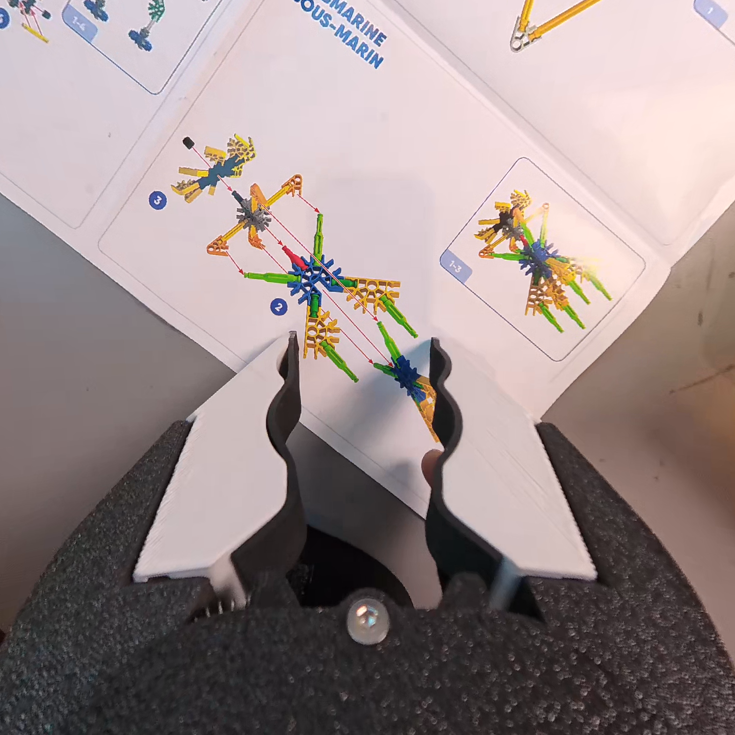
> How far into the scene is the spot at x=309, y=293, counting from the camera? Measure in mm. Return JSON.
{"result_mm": 154}
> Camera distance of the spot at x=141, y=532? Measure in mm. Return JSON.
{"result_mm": 66}
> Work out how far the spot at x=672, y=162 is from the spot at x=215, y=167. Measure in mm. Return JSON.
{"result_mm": 178}
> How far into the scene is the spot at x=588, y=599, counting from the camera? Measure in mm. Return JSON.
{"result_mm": 57}
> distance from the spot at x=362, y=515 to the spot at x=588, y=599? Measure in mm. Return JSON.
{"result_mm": 113}
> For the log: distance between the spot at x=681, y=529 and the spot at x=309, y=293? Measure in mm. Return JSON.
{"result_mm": 188}
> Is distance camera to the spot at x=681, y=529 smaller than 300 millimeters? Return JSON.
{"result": true}
